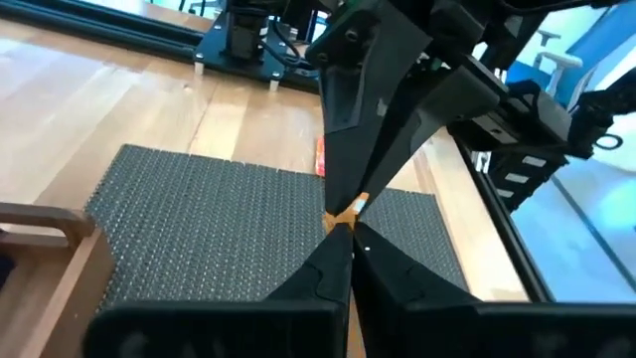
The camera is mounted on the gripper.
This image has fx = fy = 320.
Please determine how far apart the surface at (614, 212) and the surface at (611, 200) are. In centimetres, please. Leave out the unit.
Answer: 13.3
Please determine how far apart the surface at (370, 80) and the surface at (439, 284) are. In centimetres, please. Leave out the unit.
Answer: 9.8
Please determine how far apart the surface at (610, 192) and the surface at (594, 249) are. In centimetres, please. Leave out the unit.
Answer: 77.1
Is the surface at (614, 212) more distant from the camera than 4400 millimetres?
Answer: No
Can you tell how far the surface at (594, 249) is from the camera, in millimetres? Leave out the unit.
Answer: 1720
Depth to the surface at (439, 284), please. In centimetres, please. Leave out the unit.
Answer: 6.4
